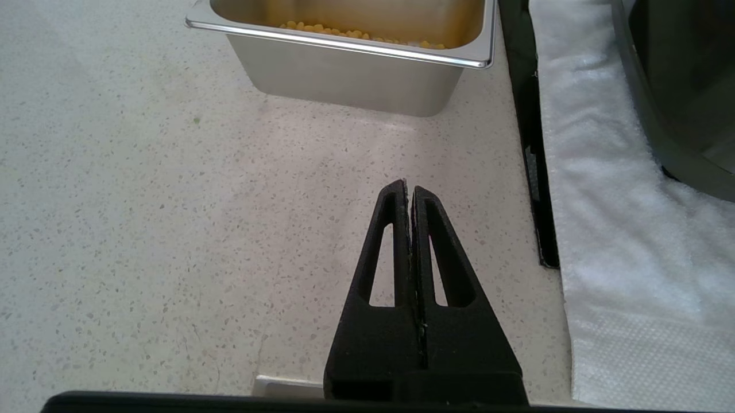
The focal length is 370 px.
**Given 60 centimeters, is the white cloth at x=620, y=240 nearer the camera than that? Yes or no?**
Yes

**From this vantage point, how far off is the point at x=549, y=300? I need it in cm. Just the number.**
26.1

**How far back from the lens is the point at x=194, y=370? I need it in cm. Just the number.**
24.2

**From where this photo was taken, how far away is the point at x=591, y=380? I need it in cm. Just the number.**
23.7

**What's the camera depth reading for the point at x=179, y=150? I need it in cm. Just the number.**
31.5

**I'd like the distance from the camera to the point at x=209, y=343. I need it in cm. Just the number.**
25.0

**I need the actual distance from the point at x=236, y=286 to the white cloth at x=620, y=240, not the on-screen one. I need it in cm. Just the number.**
28.1

